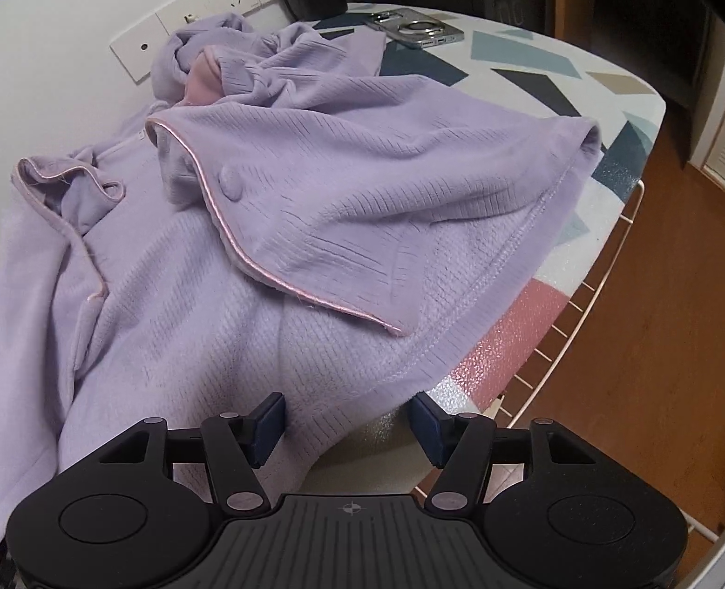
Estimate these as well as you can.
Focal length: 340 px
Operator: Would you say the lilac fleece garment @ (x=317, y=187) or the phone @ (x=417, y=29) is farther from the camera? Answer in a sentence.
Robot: Seen from the camera, of the lilac fleece garment @ (x=317, y=187) and the phone @ (x=417, y=29) the further one is the phone.
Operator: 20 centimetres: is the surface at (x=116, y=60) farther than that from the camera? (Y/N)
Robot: Y
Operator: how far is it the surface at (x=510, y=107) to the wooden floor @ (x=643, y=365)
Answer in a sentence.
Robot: The Euclidean distance from the surface at (x=510, y=107) to the wooden floor @ (x=643, y=365) measures 94.4 centimetres.
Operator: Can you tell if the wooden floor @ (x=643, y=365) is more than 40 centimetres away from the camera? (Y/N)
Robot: Y
